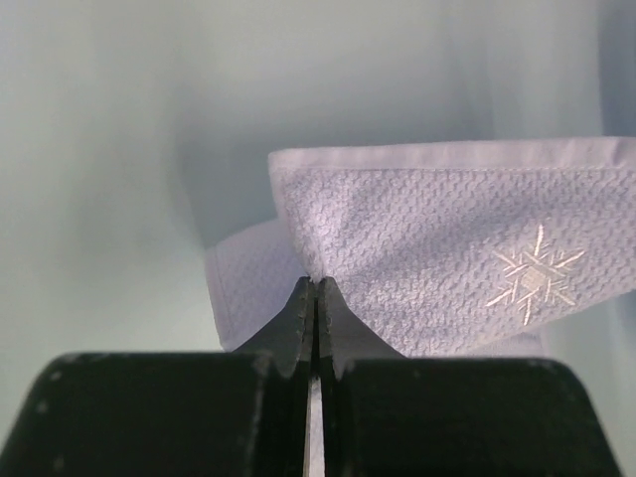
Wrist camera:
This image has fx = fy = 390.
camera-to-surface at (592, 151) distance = 189 mm
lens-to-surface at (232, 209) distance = 224 mm
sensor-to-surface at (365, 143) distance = 252 mm
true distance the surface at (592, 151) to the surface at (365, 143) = 124 mm
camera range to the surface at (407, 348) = 159 mm
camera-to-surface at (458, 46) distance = 269 mm
